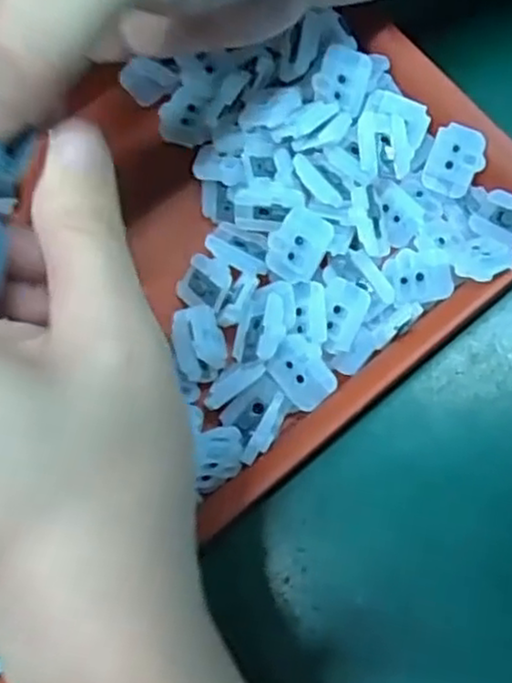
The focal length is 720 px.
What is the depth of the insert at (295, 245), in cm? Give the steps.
Edges: (314, 212), (279, 277)
Real size ≈ 2.2 cm
Size in pixels = √((314 - 279)² + (277 - 212)²) = 74 px
Depth = focal length · real size / size in pixels = 720 · 2.2 / 74 = 21.4 cm
